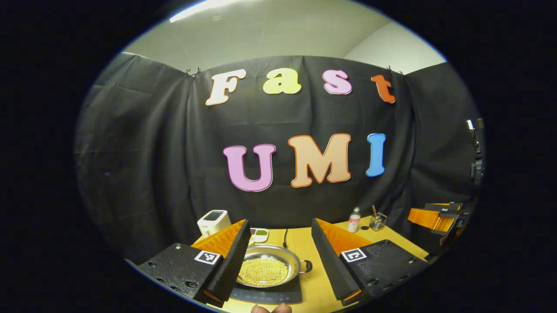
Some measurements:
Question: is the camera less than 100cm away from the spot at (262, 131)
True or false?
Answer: true

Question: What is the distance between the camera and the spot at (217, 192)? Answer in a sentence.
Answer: The spot at (217, 192) has a depth from the camera of 78.5cm.

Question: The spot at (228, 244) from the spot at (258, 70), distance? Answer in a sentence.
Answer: The 3D distance between the spot at (228, 244) and the spot at (258, 70) comes to 102.9cm.

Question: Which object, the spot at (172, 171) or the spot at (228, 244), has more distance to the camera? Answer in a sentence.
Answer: Between the spot at (172, 171) and the spot at (228, 244), the one lying at greater depth is the spot at (172, 171).

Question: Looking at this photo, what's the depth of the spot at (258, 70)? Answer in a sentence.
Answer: The depth of the spot at (258, 70) is 76.7cm.

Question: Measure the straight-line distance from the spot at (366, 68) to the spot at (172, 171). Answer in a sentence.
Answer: A straight line from the spot at (366, 68) to the spot at (172, 171) would be 158.3cm long.

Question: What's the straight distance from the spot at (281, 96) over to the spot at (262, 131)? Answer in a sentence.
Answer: The distance separating the spot at (281, 96) and the spot at (262, 131) is roughly 26.4cm.

